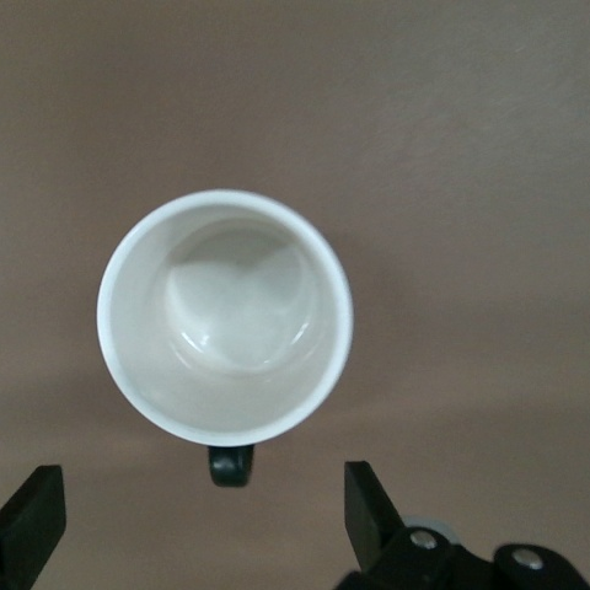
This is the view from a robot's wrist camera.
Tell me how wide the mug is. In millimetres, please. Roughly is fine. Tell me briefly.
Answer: Just about 102 millimetres.
